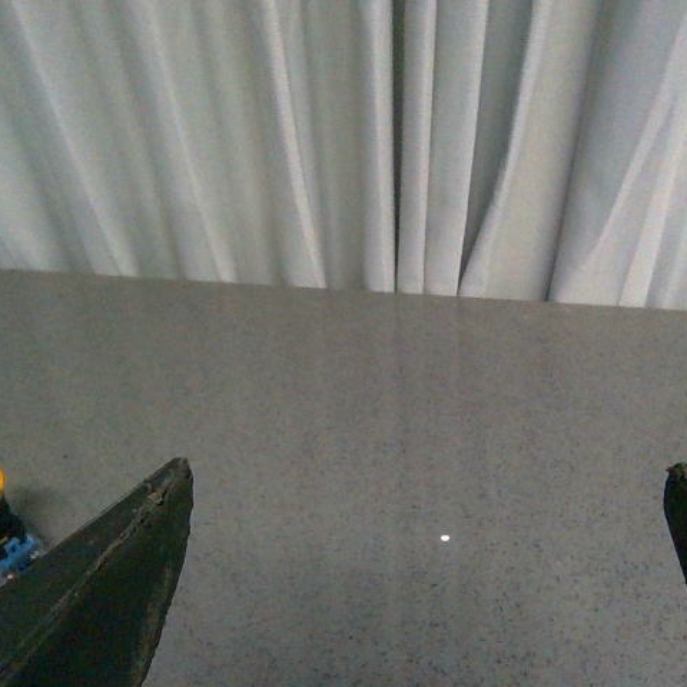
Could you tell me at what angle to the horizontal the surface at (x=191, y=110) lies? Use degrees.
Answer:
88°.
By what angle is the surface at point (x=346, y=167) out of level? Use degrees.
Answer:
88°.
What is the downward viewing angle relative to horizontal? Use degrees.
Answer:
31°.
